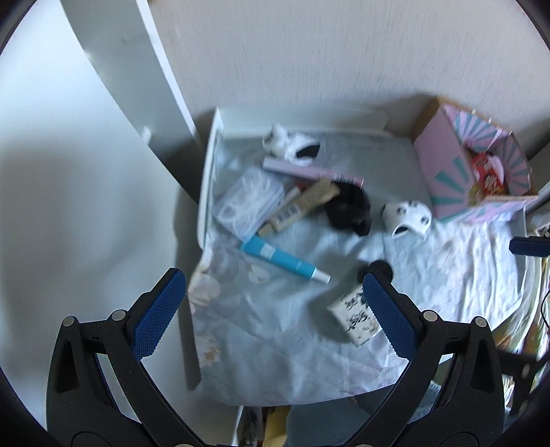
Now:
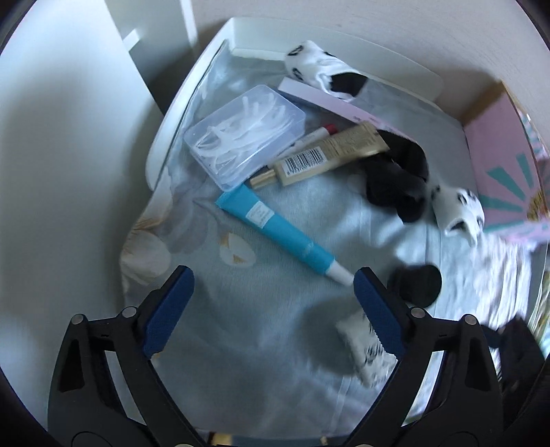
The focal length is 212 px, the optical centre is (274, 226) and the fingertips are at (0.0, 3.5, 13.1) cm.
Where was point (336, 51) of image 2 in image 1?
[298, 118]
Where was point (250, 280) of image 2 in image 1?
[269, 289]
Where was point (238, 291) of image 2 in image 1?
[264, 297]
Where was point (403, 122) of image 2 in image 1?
[355, 162]
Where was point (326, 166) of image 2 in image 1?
[300, 214]
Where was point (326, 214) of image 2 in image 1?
[307, 242]
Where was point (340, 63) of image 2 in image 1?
[299, 142]
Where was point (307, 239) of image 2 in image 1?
[297, 259]
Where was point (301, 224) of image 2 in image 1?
[293, 251]
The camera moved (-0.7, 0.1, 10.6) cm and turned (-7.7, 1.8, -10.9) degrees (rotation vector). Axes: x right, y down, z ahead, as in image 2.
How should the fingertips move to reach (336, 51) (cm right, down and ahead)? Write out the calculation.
In image 1: (298, 118)
Lens distortion: too large to triangulate
Depth: about 18.5 cm
Right of the camera: about 7.6 cm
Down from the camera: about -21.7 cm
From the fingertips = (right, down, depth) - fingertips = (7.6, -21.7, 18.5) - (0.0, 3.5, 13.1) = (7.6, -25.2, 5.4) cm
If I closed now, would that point be between the fingertips? no
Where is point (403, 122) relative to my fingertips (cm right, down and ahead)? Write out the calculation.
In image 1: (355, 162)
Lens distortion: too large to triangulate
Depth: about 18.4 cm
Right of the camera: about 14.6 cm
Down from the camera: about -11.7 cm
From the fingertips = (right, down, depth) - fingertips = (14.6, -11.7, 18.4) - (0.0, 3.5, 13.1) = (14.6, -15.2, 5.3) cm
If I closed now, would that point be between the fingertips? no
